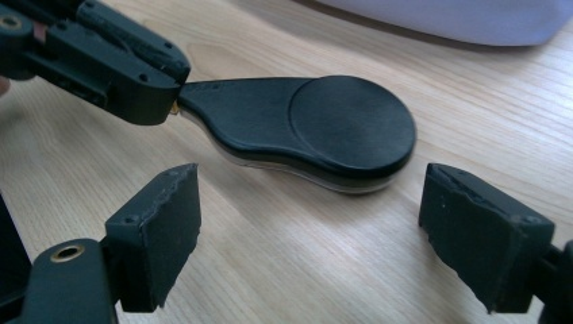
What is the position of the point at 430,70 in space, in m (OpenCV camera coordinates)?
(0.070, -0.045, 0.141)

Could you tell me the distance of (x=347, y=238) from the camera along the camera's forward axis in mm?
103

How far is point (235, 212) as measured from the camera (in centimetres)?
11.7

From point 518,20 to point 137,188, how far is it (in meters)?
0.18

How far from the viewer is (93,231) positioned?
123 millimetres

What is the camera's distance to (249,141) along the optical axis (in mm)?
100

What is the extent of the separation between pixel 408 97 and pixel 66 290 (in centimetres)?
13.6

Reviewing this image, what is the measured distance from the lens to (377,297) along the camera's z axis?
0.301 feet

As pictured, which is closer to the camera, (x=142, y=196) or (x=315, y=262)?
(x=142, y=196)

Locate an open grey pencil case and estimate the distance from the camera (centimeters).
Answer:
[461,18], 13.0 centimeters

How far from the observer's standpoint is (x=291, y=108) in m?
0.11

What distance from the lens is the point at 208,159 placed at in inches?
5.26

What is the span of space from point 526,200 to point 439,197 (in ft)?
0.15

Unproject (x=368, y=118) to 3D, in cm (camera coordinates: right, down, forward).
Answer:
(3.0, -1.6, 10.6)

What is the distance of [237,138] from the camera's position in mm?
100

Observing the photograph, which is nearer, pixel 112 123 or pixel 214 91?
pixel 214 91

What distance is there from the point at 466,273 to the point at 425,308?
0.080ft
